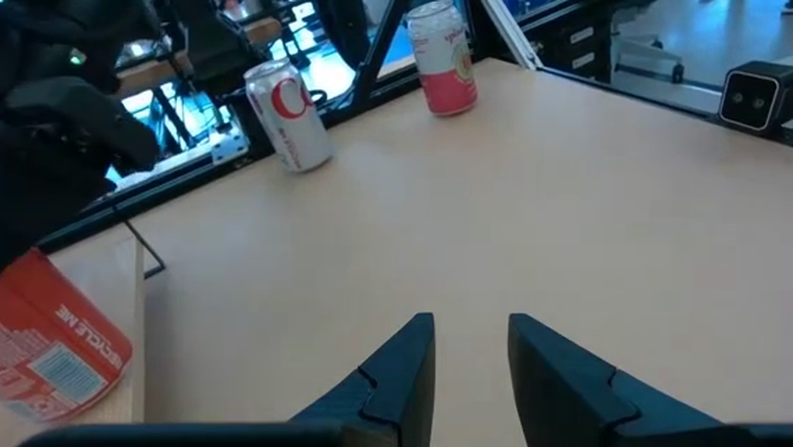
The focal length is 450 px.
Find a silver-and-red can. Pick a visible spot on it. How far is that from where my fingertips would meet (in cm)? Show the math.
Where the fingertips would meet: at (470, 333), depth ≈ 11.0 cm
Silver-and-red can: at (283, 105), depth ≈ 50.5 cm
Forward = object depth - fingertip depth = 50.5 - 11.0 = 39.5 cm
Right of the fingertips ≈ -17.4 cm
Down from the fingertips ≈ -18.7 cm
Distance = √(forward² + right² + down²) = √(39.5² + (-17.4)² + (-18.7)²) = 47.0 cm
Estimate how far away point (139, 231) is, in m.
0.570
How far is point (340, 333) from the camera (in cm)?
34.6
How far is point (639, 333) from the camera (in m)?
0.291
